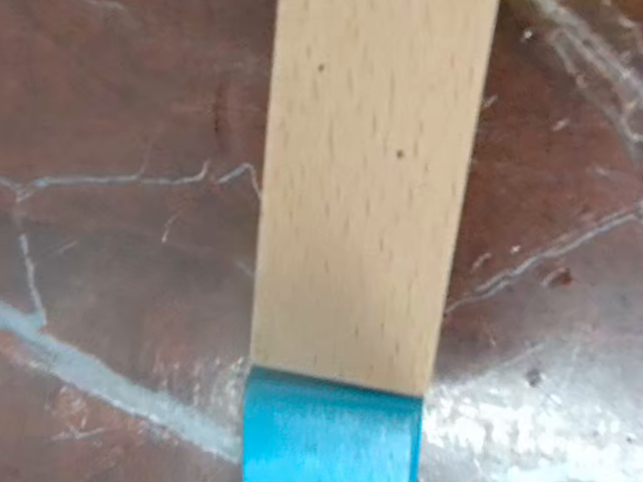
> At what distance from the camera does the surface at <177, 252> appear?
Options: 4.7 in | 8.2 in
4.7 in
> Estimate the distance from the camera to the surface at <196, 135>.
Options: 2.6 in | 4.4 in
4.4 in
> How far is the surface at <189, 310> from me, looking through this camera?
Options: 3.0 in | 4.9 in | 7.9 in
4.9 in
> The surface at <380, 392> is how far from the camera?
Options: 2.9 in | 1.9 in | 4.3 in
4.3 in
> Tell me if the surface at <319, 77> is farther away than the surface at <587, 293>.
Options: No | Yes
No
